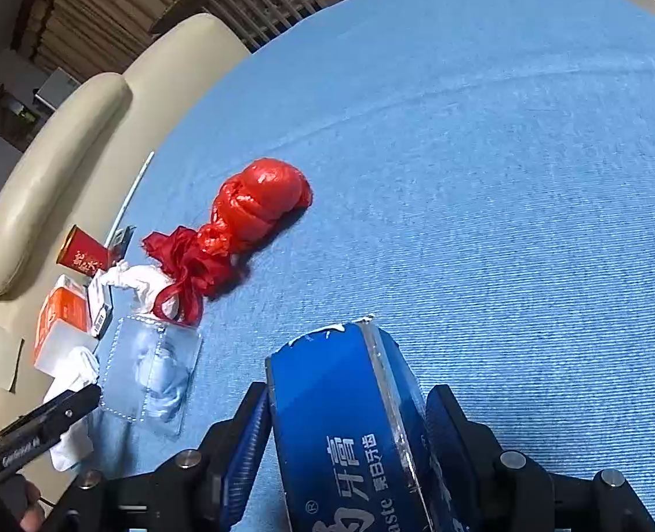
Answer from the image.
| the round blue table at (543, 177) distance to camera (cm) | 15.5 |
| range the round blue table at (543, 177) to the blue toothpaste box at (370, 461) (cm) | 15.8 |
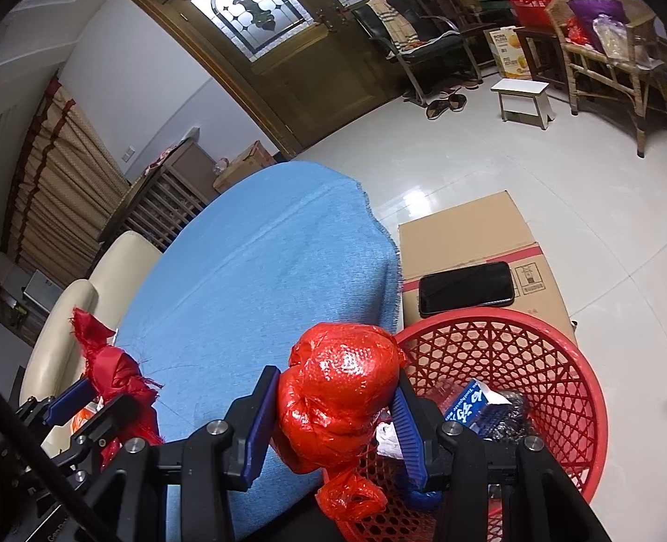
| the red plastic bag at (340, 388) distance to camera (cm) | 9.1 |
| range the red plastic bag at (340, 388) to the surface at (108, 377) (cm) | 15.8 |
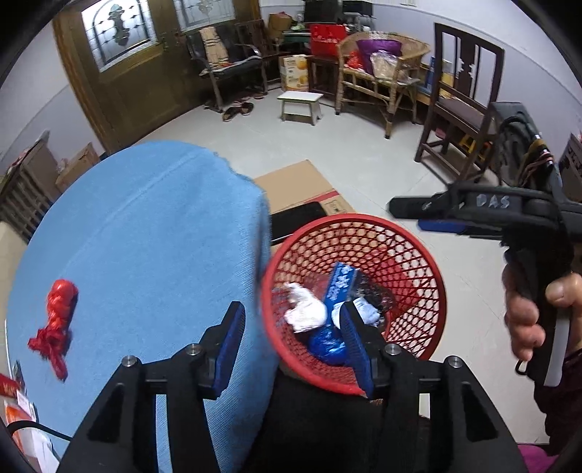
| the white crumpled paper wad at (303, 312) distance to camera (cm) | 29.4 |
| range the knotted light blue mask at (367, 310) to the white crumpled paper wad at (303, 312) (cm) | 9.3 |
